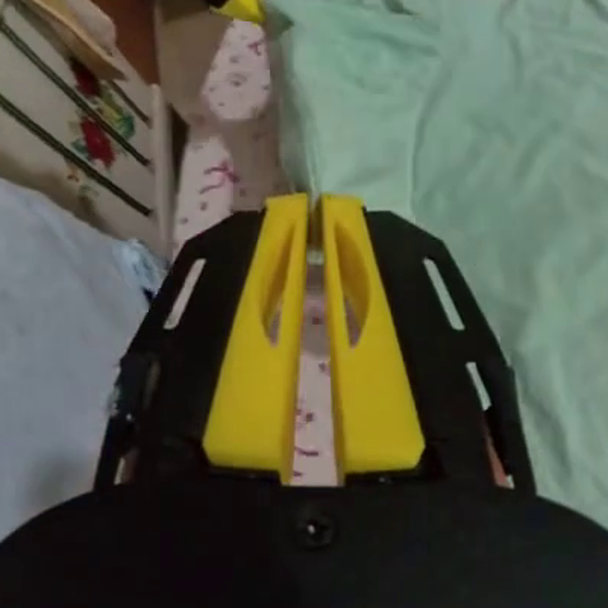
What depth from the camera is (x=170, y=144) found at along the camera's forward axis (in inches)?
38.31

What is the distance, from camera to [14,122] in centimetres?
49.7

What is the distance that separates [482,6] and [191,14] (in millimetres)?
1550

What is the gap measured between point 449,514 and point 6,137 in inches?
26.02

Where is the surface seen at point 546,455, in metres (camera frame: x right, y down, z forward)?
(0.138, 0.094, 0.222)

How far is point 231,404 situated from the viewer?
0.071 m

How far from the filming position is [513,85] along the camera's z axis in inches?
10.63

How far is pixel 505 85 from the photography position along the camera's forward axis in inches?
10.66

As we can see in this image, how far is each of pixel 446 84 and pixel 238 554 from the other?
32.0cm

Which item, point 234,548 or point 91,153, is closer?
point 234,548

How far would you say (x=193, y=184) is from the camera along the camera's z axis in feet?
1.053

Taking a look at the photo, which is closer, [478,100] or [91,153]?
[478,100]

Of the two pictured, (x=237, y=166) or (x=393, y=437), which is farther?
(x=237, y=166)

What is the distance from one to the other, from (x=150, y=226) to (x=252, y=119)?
1.834 ft

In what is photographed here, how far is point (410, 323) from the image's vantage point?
0.082m

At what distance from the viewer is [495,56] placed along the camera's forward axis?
278mm

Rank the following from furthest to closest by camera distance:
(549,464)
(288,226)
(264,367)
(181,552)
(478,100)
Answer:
(478,100) → (549,464) → (288,226) → (264,367) → (181,552)

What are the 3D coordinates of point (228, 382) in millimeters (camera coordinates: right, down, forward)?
(-13, 14, 74)

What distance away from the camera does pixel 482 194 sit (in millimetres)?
260

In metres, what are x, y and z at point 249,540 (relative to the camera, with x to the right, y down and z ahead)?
(-0.007, 0.031, 0.052)

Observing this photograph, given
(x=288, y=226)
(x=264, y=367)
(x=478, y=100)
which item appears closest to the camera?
(x=264, y=367)

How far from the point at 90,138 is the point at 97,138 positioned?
0.023 metres

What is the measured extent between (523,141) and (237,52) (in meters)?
0.266
